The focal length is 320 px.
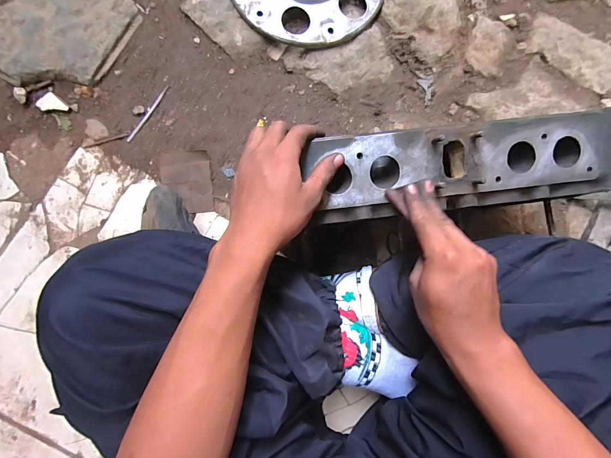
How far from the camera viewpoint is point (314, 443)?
403mm

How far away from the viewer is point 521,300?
13.07 inches

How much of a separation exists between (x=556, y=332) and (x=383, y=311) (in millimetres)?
169

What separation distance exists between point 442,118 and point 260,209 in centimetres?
42.4

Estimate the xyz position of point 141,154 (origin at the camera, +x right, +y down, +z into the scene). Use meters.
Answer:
(-0.257, -0.117, 0.492)

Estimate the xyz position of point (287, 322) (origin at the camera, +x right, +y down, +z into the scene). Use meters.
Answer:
(-0.021, 0.106, 0.356)

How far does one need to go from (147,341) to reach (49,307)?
3.36 inches

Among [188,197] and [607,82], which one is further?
[607,82]

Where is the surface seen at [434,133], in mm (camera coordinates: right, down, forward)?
(141, -104, 350)

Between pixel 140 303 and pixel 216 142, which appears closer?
pixel 140 303

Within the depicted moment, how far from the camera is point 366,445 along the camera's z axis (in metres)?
0.403

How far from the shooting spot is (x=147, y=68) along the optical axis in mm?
494

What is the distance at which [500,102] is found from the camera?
57.1cm

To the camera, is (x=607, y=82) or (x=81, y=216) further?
(x=607, y=82)

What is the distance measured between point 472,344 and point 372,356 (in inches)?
5.92

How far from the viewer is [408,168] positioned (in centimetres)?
35.2

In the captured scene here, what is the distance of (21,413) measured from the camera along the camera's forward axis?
0.444 meters

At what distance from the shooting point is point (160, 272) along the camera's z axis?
30.4cm

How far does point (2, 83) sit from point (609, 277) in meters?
0.799

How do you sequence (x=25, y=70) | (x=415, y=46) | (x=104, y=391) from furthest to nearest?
(x=415, y=46), (x=25, y=70), (x=104, y=391)

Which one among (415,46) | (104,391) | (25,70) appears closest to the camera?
(104,391)

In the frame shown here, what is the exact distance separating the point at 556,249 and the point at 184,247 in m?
0.396

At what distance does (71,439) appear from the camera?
0.443m
